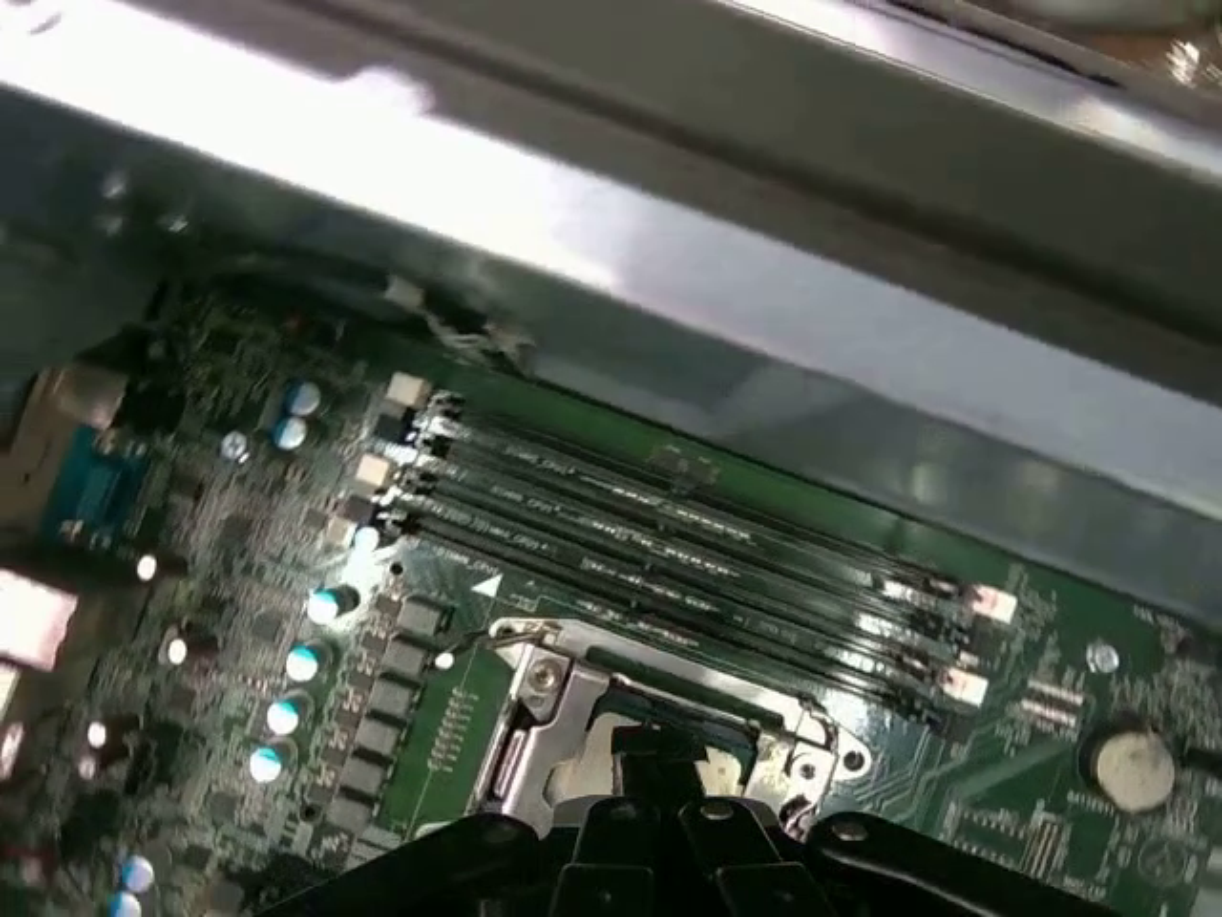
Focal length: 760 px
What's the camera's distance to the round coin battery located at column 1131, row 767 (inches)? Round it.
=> About 7 in.
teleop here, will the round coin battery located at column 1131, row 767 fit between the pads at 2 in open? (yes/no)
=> yes
